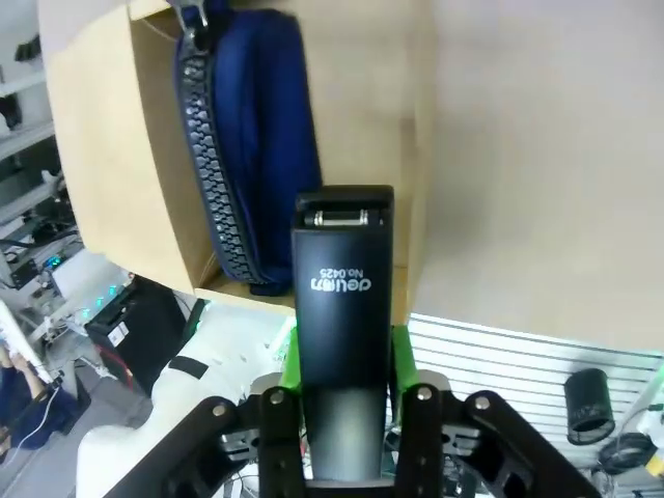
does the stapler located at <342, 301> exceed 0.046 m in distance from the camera yes
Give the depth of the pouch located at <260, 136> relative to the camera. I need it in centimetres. ~24.5 cm
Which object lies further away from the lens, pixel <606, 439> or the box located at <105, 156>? pixel <606, 439>
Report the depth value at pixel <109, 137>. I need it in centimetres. ~26.5 cm
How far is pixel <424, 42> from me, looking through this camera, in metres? ~0.222 m
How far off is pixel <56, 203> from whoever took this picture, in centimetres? ~171.3 cm
